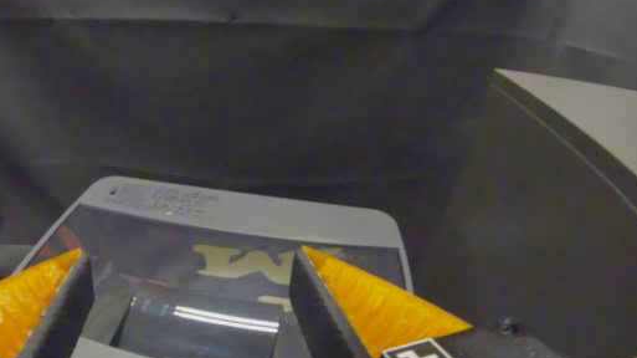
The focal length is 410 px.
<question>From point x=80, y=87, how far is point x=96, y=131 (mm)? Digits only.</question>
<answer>76</answer>
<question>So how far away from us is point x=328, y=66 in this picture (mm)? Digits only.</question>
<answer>474</answer>
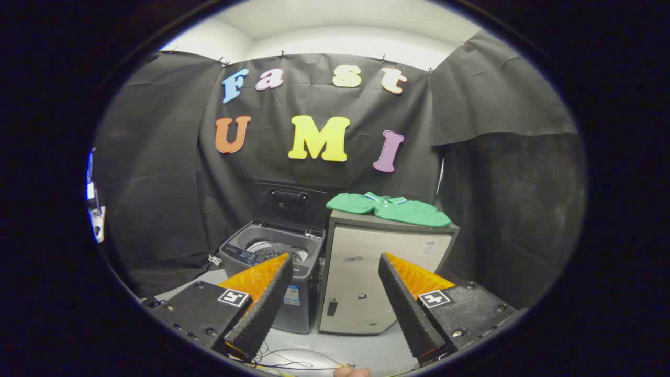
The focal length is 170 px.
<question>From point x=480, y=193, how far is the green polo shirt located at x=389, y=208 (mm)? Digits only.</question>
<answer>571</answer>
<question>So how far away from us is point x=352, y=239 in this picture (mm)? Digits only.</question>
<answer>447</answer>
